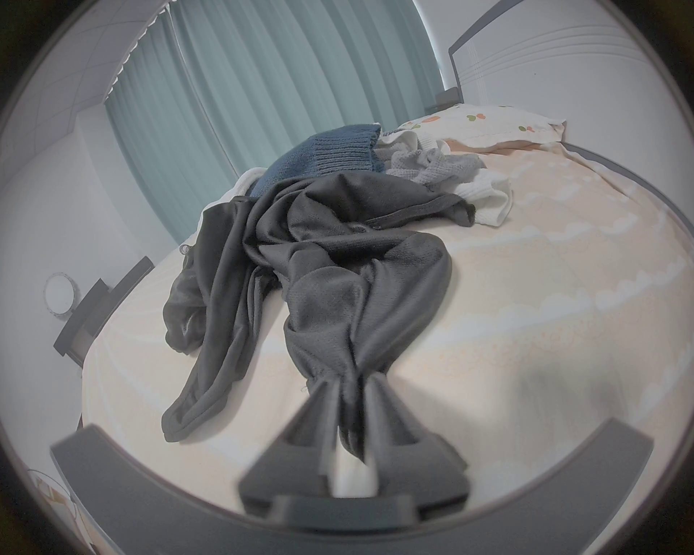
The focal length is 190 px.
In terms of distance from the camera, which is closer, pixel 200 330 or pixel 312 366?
pixel 312 366

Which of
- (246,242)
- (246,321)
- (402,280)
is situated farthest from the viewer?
(246,242)

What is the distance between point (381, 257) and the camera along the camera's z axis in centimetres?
13.0

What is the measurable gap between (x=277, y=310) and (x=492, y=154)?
1.632ft

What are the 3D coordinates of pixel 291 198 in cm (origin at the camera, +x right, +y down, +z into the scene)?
(-5.1, -7.3, 16.3)

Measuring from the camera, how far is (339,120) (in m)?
1.046

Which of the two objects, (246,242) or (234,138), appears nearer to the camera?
(246,242)

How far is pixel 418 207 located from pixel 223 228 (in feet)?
0.595

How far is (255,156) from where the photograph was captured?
1.261 meters

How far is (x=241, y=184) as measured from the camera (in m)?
0.202

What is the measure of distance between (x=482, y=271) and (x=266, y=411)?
16.9cm

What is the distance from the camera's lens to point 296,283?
111 millimetres

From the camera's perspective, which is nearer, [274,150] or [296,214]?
[296,214]

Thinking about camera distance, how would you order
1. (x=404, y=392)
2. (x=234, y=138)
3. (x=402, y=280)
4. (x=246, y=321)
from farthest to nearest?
(x=234, y=138)
(x=246, y=321)
(x=402, y=280)
(x=404, y=392)

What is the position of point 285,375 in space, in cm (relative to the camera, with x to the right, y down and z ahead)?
(-4.0, 6.4, 11.0)

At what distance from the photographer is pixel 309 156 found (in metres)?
0.183

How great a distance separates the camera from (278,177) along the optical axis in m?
0.196

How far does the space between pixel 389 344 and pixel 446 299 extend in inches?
2.02

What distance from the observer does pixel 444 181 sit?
0.156m

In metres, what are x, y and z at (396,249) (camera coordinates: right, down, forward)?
(0.033, -0.019, 0.120)

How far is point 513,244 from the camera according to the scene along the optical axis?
11.8 centimetres

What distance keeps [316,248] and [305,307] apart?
0.161 feet

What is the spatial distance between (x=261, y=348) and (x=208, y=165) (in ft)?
6.304
